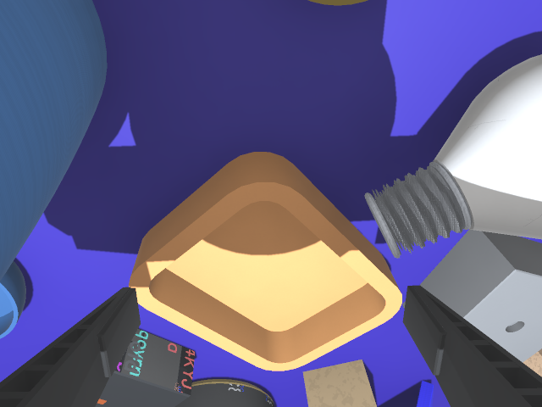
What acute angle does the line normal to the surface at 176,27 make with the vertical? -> 0 degrees.
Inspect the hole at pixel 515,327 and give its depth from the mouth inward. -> 3mm.
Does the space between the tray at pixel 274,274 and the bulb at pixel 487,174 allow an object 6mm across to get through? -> Yes.
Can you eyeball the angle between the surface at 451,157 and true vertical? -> 1 degree.
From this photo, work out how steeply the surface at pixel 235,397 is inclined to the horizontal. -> 90 degrees.
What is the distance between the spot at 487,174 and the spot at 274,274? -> 103mm.
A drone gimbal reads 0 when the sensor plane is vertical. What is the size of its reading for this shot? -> 54 degrees.
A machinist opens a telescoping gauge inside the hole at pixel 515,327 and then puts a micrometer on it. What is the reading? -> 9mm.
